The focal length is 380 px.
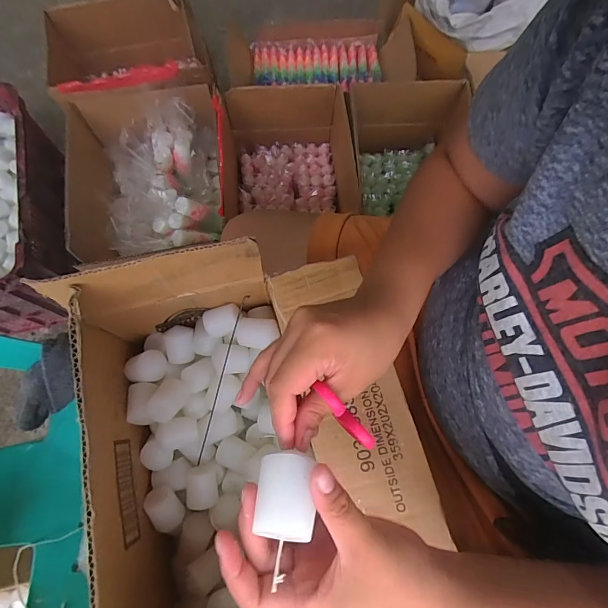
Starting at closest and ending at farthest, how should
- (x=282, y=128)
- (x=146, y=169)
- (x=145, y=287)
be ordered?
(x=145, y=287) < (x=146, y=169) < (x=282, y=128)

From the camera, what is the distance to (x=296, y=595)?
0.21 meters

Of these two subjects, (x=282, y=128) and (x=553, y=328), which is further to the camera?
(x=282, y=128)

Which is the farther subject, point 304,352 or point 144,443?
point 144,443

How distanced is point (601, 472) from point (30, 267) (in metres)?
0.91

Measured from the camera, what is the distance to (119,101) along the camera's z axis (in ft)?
2.74

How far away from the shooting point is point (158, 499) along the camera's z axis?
0.45 m

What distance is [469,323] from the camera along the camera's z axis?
35.3 centimetres

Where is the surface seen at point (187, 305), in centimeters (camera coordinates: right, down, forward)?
(-13.6, 0.2, 43.9)

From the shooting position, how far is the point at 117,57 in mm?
993

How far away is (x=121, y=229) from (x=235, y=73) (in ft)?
1.52

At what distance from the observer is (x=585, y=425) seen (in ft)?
0.74

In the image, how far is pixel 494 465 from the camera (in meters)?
0.34

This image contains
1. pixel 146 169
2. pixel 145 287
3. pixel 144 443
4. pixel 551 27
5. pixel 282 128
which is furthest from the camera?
pixel 282 128

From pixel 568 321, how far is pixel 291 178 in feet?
2.69

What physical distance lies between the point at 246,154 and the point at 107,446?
0.79 meters

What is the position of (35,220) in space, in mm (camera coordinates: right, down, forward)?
(-585, -183, 821)

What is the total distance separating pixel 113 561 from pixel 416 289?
0.38 metres

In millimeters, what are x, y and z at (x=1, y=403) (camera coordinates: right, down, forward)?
(-753, 247, 940)

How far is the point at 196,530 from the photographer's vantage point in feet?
1.49

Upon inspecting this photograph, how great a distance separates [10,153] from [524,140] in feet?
3.38

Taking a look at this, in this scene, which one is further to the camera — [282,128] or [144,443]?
[282,128]

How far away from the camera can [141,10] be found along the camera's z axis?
0.87m
